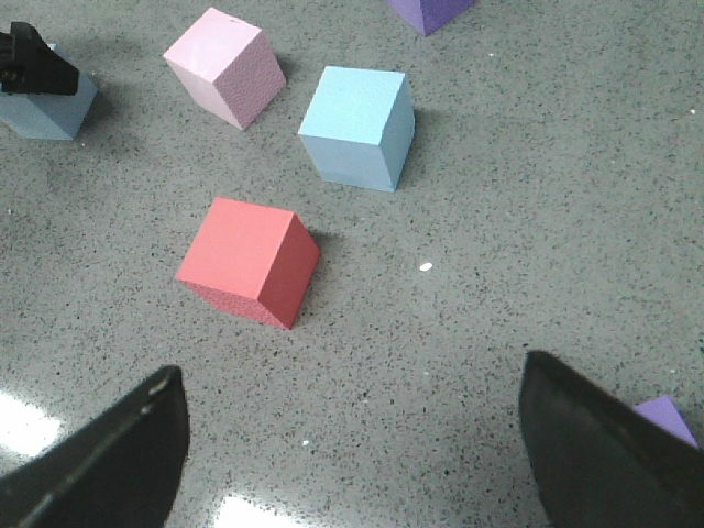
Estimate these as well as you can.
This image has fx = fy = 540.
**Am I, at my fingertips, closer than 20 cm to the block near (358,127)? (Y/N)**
N.

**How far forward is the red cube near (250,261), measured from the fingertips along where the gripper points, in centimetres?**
Estimated 21.2 cm.

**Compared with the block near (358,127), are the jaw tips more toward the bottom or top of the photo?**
The jaw tips are nearer the bottom of the photo than the block near (358,127).

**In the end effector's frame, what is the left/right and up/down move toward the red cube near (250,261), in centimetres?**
Move 6.5 cm left and 5.2 cm down.

